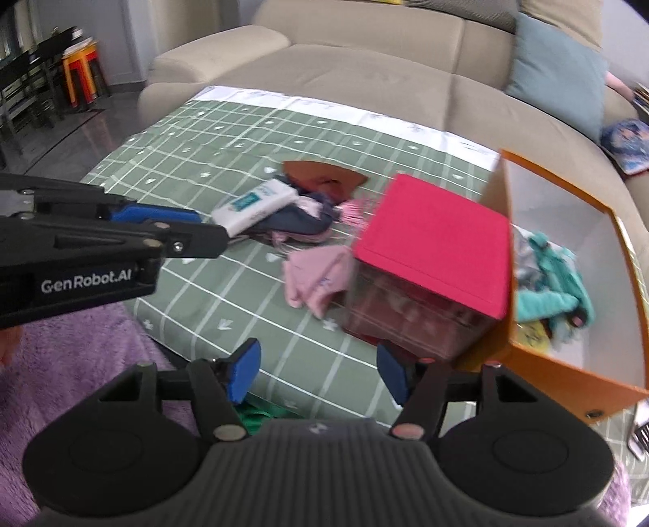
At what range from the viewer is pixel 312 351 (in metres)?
0.281

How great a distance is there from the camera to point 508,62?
2.591 feet

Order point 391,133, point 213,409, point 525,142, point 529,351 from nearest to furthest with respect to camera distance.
1. point 213,409
2. point 529,351
3. point 391,133
4. point 525,142

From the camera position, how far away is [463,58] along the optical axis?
87.9 centimetres

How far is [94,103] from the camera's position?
1.778 m

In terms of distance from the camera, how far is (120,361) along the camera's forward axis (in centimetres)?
20.8

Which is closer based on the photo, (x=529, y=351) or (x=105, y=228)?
(x=105, y=228)

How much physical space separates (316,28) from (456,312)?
1.351 metres

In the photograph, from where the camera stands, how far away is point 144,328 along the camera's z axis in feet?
0.987

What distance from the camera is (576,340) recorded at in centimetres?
28.2

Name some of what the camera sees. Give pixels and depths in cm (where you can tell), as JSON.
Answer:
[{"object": "pink cloth", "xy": [319, 280], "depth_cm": 31.5}, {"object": "open orange box", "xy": [568, 373], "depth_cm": 16.2}, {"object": "purple fluffy fabric", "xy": [81, 353]}, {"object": "white tissue pack", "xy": [256, 205], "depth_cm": 33.6}, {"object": "teal plush", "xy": [556, 284], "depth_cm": 27.5}, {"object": "red lid", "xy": [436, 243], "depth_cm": 21.3}]

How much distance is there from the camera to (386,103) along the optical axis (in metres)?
0.628

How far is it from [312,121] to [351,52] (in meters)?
0.619

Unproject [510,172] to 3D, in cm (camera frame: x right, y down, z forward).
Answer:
(25.7, -13.6, 33.7)

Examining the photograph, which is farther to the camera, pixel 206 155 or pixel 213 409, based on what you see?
pixel 206 155

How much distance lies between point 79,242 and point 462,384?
127 mm

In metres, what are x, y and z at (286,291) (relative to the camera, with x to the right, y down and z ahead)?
(-0.036, 0.019, 0.317)

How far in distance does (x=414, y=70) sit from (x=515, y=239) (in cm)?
77.1
